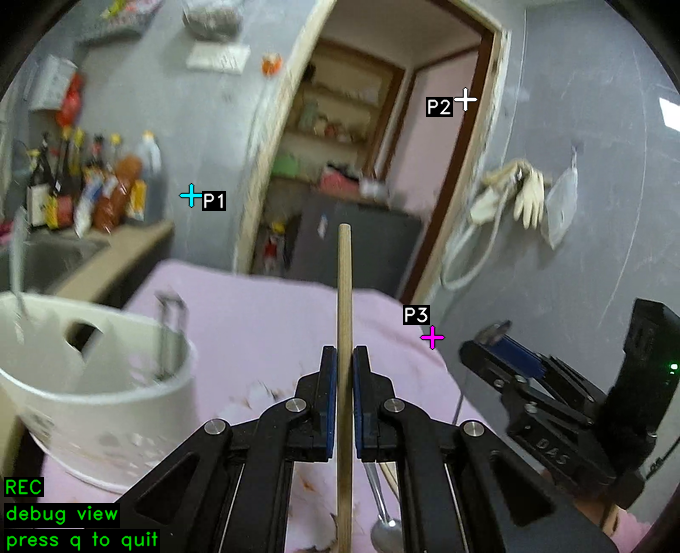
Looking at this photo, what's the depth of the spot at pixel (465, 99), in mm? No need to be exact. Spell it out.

One thousand thirteen millimetres

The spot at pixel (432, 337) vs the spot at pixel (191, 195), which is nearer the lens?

The spot at pixel (191, 195)

